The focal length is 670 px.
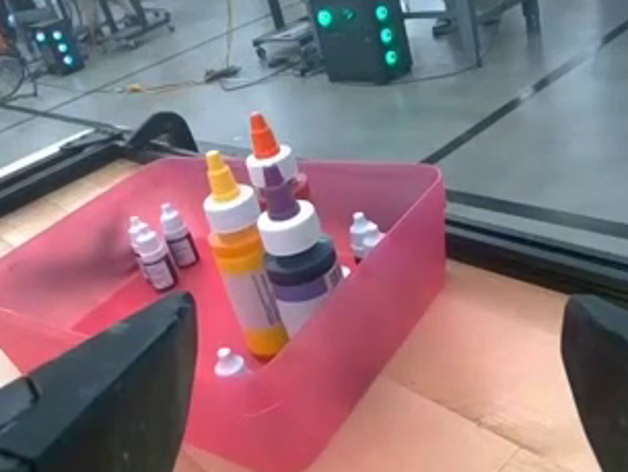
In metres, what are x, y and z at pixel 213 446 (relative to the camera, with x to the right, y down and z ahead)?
(-0.048, 0.101, 0.322)

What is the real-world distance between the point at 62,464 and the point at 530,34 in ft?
11.063

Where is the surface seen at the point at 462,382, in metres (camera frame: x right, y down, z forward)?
(0.073, 0.071, 0.326)

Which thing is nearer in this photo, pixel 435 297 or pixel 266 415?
pixel 266 415

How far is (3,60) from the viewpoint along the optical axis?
150.37 inches

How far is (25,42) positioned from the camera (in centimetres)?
389.1

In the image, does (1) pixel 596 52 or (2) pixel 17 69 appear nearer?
(1) pixel 596 52

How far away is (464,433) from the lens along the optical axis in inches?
11.69

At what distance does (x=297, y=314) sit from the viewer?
1.083 ft

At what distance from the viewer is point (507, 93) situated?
8.365 feet

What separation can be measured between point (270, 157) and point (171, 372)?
0.726 ft

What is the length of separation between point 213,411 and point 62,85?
3795 millimetres

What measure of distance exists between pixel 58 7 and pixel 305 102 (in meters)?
1.773

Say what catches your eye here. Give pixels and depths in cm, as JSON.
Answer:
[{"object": "pink tray", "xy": [326, 392], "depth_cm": 30.8}]

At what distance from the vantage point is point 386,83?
9.991ft

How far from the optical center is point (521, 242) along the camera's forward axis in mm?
389

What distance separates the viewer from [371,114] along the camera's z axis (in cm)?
272.8

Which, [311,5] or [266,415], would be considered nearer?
[266,415]
